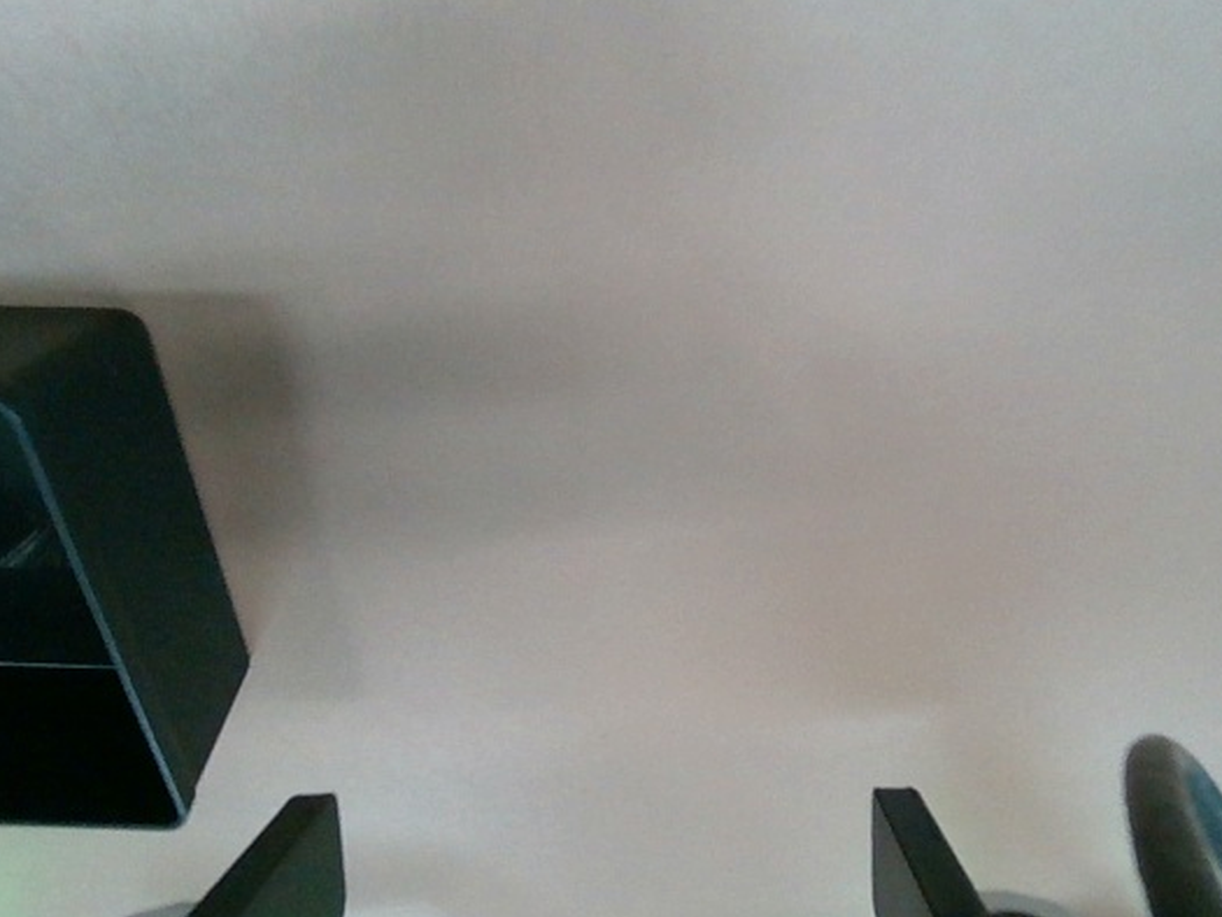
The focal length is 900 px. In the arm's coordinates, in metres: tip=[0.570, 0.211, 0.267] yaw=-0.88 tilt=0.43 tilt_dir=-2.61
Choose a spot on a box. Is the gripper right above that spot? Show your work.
Box: at (54, 589)
Going straight down, the gripper lands at: (678, 292)
Offset right in the picture ≈ -0.328 m
Offset up in the picture ≈ -0.157 m
Picture right, in the arm's axes = (cos(yaw), sin(yaw)) = (cos(-0.88), sin(-0.88)) = (0.637, -0.771)
Picture up, in the arm's axes = (-sin(yaw), cos(yaw)) = (0.771, 0.637)
Move = offset right × picture right + offset up × picture up = -0.328 × (0.637, -0.771) + (-0.157) × (0.771, 0.637) = (-0.330, 0.153) m
New position = tip + move = (0.570, 0.211) + (-0.330, 0.153) = (0.240, 0.364) m
Distance to move = √((-0.330)² + 0.153²) = 0.364 m
Lined up (within 0.02 m)? 0.364 ≥ 0.02, so no
